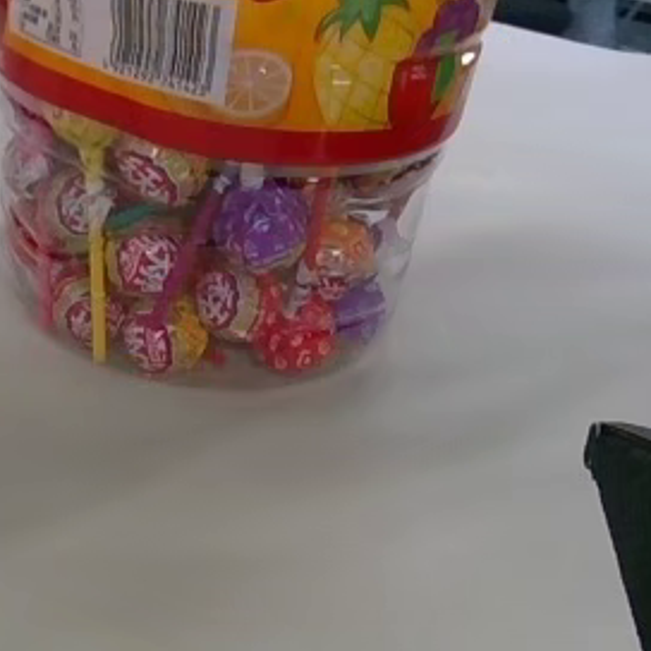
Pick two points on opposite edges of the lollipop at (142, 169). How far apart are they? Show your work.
Actual size ≈ 2.4 cm
Opposite edges: (112, 160), (199, 188)
Size in pixels = √((199 - 112)² + (188 - 160)²) = 91 px
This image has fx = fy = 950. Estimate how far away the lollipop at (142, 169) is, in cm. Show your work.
Depth = focal length · actual size / size in pixels = 950 · 2.4 / 91 = 25.1 cm
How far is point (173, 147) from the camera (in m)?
0.242
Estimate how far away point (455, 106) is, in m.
0.256
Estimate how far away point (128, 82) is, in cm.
23.6
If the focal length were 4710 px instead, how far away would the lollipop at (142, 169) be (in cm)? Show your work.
Depth = focal length · actual size / size in pixels = 4710 · 2.4 / 91 = 124.2 cm
